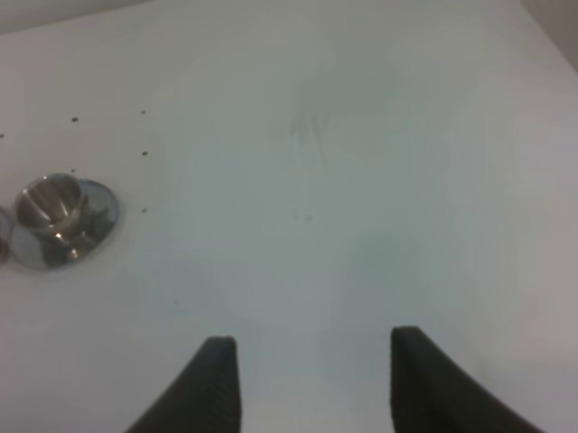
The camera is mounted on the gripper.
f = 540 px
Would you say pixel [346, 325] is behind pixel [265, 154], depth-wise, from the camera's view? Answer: No.
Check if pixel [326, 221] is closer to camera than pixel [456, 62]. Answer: Yes.
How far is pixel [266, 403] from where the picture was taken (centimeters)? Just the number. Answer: 26.3
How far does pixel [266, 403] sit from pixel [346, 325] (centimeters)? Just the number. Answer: 5.7
